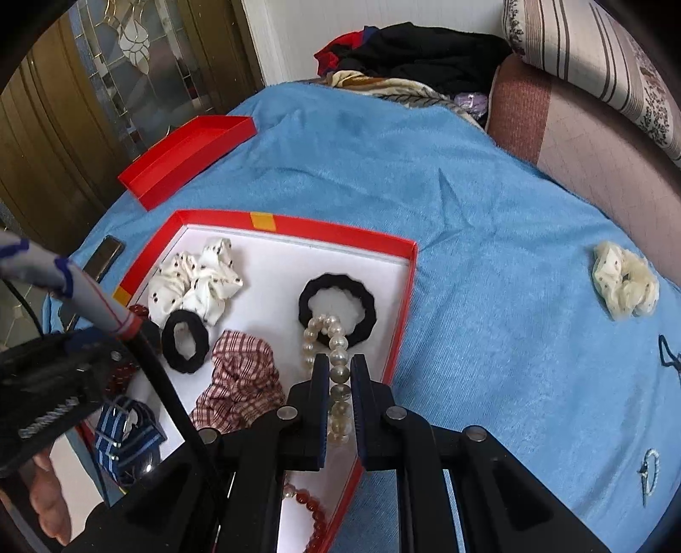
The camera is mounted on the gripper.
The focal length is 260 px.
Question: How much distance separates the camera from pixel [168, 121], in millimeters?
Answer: 586 millimeters

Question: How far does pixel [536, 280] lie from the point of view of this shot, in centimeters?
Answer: 18.6 centimeters

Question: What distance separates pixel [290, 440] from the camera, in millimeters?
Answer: 69 millimeters

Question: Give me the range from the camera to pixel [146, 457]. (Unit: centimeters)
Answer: 12.3 centimeters

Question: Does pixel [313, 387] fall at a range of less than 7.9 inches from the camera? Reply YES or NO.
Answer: YES

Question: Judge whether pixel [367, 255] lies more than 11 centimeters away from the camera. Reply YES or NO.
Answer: YES

